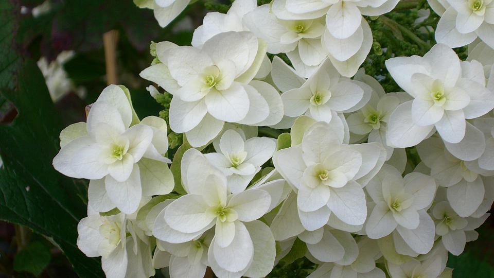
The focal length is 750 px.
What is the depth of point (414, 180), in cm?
23.7
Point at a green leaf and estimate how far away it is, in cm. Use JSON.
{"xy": [177, 168], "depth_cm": 23.0}
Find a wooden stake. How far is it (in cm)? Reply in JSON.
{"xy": [110, 55], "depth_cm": 35.6}
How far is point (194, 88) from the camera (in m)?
0.23
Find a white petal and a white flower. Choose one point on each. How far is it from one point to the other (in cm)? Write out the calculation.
White petal: pixel (125, 191), depth ~ 22.2 cm
White flower: pixel (215, 85), depth ~ 23.2 cm
Offset in the image plane ~ 4.2 cm
Depth offset = 23.2 - 22.2 = 1.0 cm
Distance = sqrt(offset in the image plane**2 + depth offset**2) = sqrt(4.2**2 + 1.0**2) = 4.3 cm
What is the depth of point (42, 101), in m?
0.32
